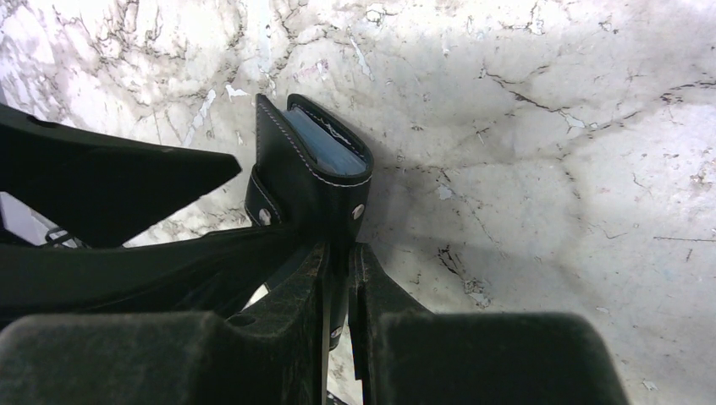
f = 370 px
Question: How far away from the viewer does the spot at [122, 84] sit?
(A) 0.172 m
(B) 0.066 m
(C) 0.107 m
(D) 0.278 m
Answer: (D)

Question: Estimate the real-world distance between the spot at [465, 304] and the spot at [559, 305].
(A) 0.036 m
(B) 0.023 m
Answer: (A)

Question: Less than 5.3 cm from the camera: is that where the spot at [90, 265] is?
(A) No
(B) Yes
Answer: (A)

